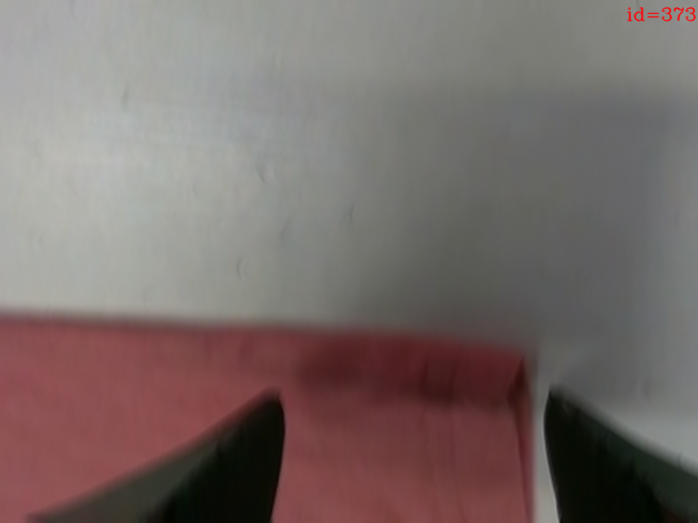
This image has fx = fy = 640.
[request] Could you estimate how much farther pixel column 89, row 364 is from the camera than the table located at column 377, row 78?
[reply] 2.1 in
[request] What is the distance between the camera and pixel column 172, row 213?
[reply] 5.6 in
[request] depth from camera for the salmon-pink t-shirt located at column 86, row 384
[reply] 6.9 in
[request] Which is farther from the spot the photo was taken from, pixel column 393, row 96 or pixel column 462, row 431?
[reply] pixel column 462, row 431
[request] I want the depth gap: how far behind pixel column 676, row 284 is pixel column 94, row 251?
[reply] 1.2 in
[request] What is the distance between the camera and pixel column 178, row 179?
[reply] 5.4 in
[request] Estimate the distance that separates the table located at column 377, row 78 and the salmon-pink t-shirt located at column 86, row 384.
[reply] 4.5 in
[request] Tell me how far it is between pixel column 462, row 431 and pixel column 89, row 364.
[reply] 3.8 in
